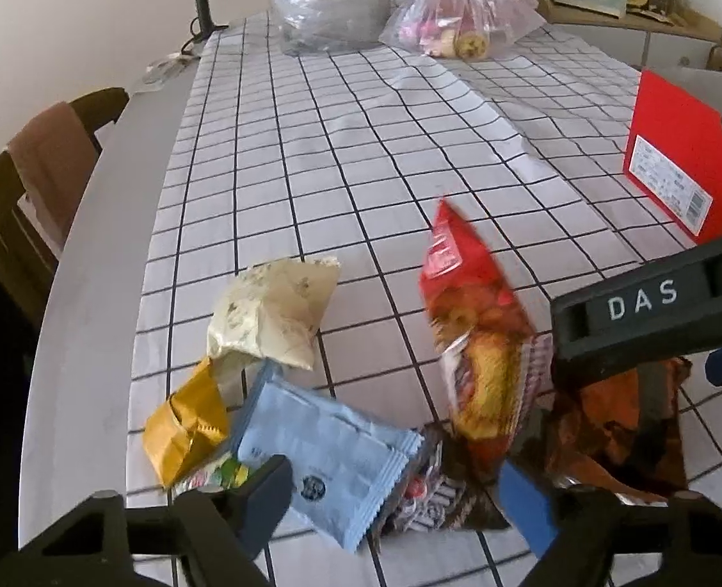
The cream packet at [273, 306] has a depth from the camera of 24.4 cm.
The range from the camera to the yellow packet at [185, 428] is 21.4 cm.
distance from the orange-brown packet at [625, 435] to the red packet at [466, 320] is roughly 8.6 cm
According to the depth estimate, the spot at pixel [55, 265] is 70.9 cm from the camera.
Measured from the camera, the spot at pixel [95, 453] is 23.7 cm away.
